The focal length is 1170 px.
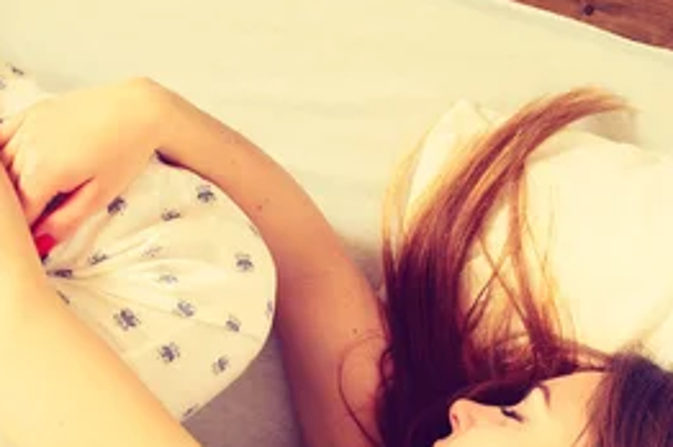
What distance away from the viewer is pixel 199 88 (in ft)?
3.14

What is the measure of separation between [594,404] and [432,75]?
35 cm

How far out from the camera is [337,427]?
89cm

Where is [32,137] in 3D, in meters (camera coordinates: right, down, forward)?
(-0.19, -0.06, 0.73)

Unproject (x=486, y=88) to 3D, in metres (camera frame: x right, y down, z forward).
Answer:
(0.12, -0.11, 1.02)

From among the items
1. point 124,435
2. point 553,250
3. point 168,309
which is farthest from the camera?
point 553,250

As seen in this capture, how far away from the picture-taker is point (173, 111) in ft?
2.66

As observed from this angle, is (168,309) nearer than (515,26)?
Yes

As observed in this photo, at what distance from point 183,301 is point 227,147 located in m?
0.14

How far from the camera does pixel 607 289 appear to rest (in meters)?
0.87

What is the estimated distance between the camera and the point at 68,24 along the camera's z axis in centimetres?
93

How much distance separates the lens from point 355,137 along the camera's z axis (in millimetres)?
987

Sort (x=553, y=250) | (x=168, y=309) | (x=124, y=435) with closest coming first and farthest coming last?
(x=124, y=435)
(x=168, y=309)
(x=553, y=250)

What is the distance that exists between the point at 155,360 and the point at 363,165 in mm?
301

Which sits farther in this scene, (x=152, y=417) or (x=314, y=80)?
(x=314, y=80)

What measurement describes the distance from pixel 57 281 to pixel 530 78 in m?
0.47

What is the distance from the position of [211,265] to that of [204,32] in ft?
0.86

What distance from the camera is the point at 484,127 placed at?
0.96m

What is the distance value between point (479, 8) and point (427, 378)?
1.10 ft

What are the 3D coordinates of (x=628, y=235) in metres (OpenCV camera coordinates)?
(0.21, 0.01, 0.88)

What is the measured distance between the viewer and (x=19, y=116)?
29.7 inches

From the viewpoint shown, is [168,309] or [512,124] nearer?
[168,309]

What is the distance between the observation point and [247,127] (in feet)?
3.16
